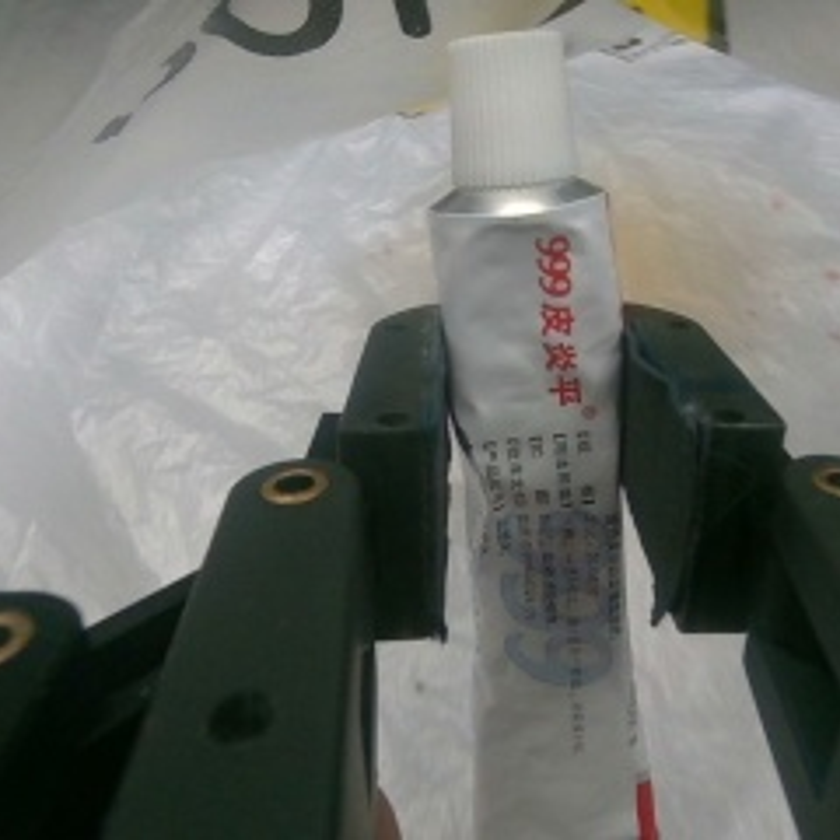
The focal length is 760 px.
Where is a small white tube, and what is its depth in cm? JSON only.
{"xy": [523, 250], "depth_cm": 8.8}
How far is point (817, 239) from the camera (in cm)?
25.3
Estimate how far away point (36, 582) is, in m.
0.195
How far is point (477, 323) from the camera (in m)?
0.096
